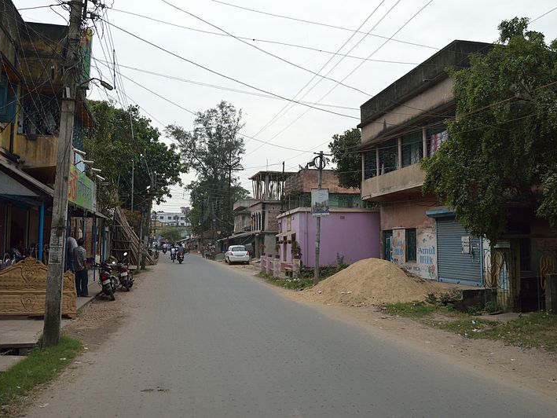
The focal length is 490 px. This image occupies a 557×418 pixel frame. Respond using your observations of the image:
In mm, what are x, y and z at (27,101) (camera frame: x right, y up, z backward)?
(-8309, 3544, -16028)

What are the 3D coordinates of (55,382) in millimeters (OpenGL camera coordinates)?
(-2916, -2264, -6343)

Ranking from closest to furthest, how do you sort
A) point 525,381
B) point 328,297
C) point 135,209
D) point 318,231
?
point 525,381, point 328,297, point 318,231, point 135,209

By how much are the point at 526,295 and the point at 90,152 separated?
18500mm

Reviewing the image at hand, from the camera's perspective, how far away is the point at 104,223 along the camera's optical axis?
90.7ft

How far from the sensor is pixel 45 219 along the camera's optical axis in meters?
20.1

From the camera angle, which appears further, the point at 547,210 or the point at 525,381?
the point at 547,210

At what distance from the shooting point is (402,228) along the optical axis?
24212 mm

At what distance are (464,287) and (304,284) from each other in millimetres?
6974

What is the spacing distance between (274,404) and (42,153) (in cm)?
1285

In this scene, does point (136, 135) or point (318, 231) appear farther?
point (136, 135)

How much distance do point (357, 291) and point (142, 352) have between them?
9853 mm

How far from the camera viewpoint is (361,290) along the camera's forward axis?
1668 centimetres

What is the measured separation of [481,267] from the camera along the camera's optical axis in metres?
18.0

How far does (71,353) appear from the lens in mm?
7915

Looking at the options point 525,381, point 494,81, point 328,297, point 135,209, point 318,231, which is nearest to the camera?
point 525,381

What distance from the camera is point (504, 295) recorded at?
1308 centimetres

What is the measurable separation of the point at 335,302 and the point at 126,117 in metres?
22.3

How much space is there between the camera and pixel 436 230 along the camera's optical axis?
21.1 m

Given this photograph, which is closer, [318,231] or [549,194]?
[549,194]

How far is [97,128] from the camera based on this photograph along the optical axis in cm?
2329

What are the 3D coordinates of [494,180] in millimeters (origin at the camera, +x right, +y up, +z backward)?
(5130, 681, -11673)

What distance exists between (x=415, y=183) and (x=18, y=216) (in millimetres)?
15837
